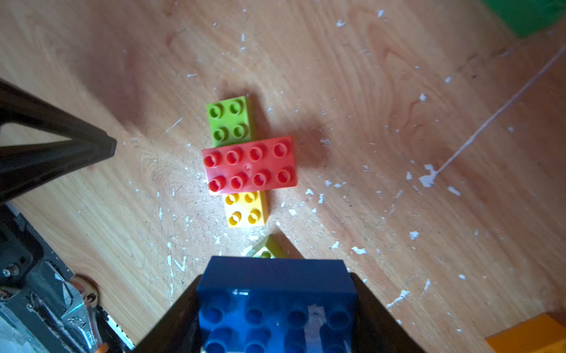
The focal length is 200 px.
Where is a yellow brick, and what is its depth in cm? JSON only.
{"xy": [246, 209], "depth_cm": 16.0}
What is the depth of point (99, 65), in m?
0.183
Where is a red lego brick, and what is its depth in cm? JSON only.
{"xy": [250, 167], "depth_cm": 13.4}
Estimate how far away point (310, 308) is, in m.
0.070
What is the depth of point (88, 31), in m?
0.180
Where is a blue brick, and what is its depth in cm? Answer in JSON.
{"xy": [258, 296], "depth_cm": 7.0}
